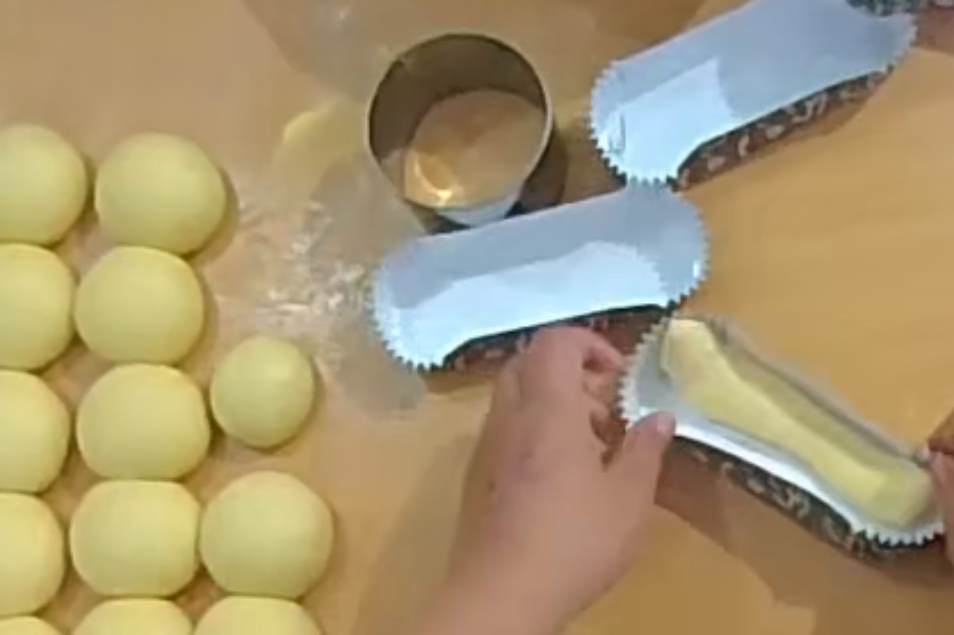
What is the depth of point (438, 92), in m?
0.575
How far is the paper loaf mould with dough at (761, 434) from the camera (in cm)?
56.5
